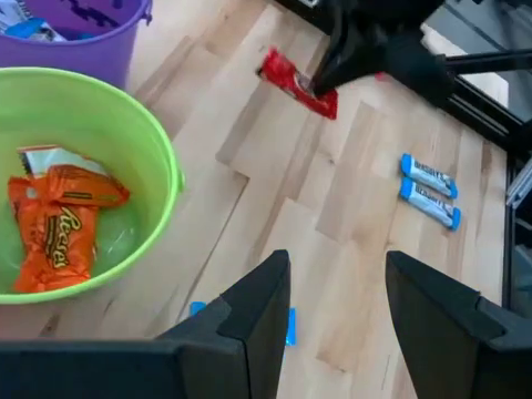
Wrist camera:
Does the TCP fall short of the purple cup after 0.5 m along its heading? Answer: Nope
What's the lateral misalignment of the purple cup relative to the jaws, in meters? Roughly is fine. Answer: My estimate is 0.22 m left.
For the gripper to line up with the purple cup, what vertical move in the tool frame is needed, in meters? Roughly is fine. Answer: Jog 0.11 m up.
